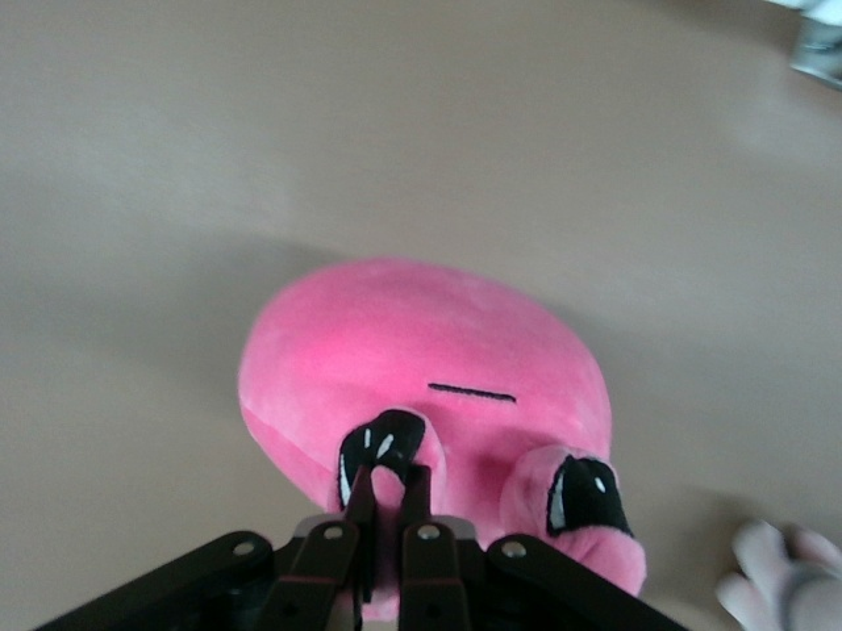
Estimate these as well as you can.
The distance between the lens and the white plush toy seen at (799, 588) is 43.2 cm.
